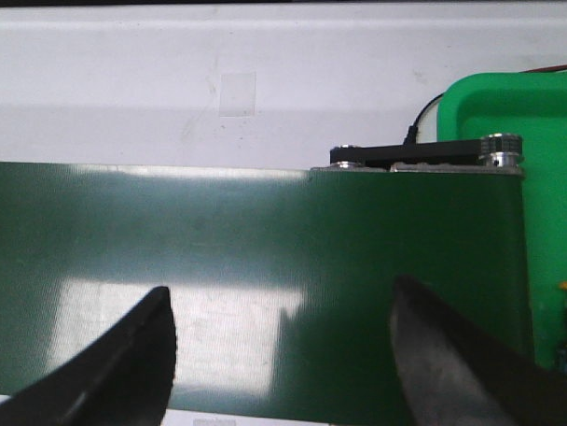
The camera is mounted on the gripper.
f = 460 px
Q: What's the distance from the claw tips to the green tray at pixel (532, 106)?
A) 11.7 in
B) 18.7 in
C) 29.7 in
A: A)
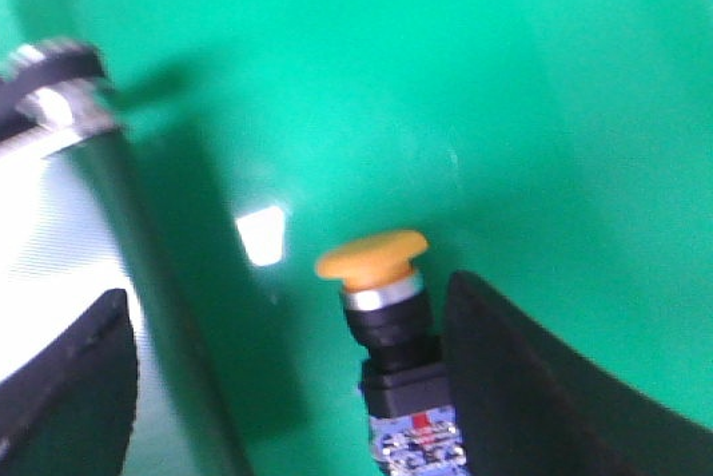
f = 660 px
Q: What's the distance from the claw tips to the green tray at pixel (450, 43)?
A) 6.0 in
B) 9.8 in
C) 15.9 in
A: A)
